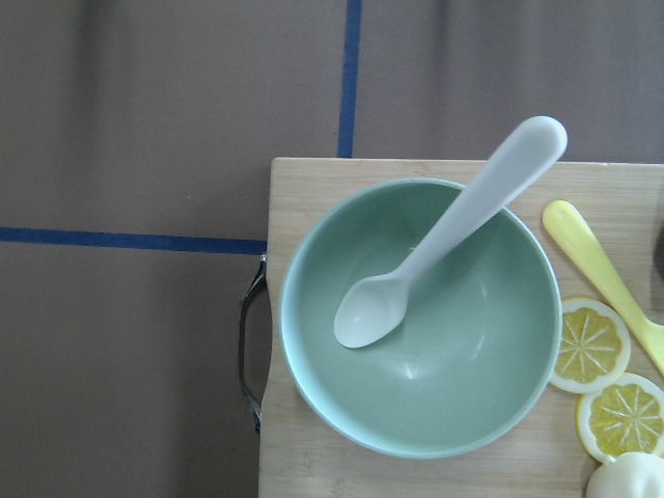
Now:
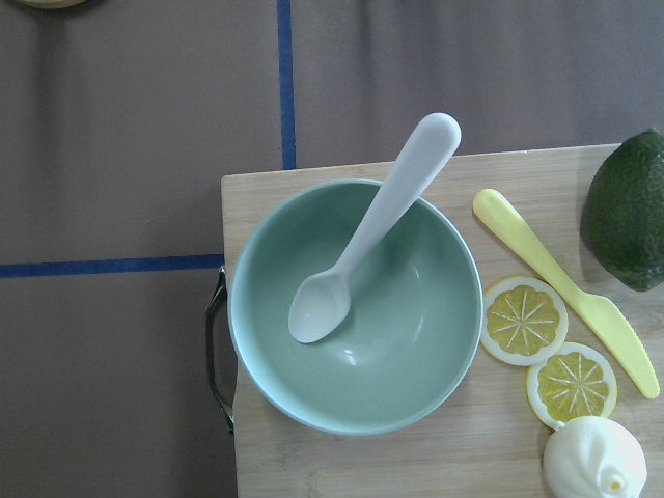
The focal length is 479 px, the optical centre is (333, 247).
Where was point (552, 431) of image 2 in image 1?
[599, 464]
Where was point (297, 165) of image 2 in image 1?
[353, 153]
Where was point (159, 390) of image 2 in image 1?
[183, 377]
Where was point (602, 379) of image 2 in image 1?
[658, 415]
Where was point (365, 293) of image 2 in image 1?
[420, 300]
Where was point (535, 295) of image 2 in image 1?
[598, 319]
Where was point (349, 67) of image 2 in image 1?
[420, 52]
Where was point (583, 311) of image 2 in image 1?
[647, 342]
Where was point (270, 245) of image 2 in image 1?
[327, 240]
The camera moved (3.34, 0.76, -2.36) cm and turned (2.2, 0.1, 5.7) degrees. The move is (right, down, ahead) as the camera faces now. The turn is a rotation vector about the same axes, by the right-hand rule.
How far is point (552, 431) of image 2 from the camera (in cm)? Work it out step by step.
In image 1: (599, 464)
Lens distortion: small
Without the rotation = (599, 464) rotated by (-2.2, -0.1, -5.7) degrees = (624, 458)
Parallax in x = 624 - 552 = 72 px
Pixels from centre = 624 - 333 = 291 px
Depth = (focal length * move right - pixels from centre * move ahead) / parallax = (479 * 3.34 - 291 * (-2.36)) / 72 = (1599.86 - (-686.76)) / 72 = 2286.62 / 72 = 31.8 cm
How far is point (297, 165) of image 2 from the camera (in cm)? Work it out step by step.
In image 1: (353, 153)
Lens distortion: small
Without the rotation = (353, 153) rotated by (-2.2, -0.1, -5.7) degrees = (344, 170)
Parallax in x = 344 - 297 = 47 px
Pixels from centre = 344 - 333 = 11 px
Depth = (focal length * move right - pixels from centre * move ahead) / parallax = (479 * 3.34 - 11 * (-2.36)) / 47 = (1599.86 - (-25.96)) / 47 = 1625.82 / 47 = 34.6 cm
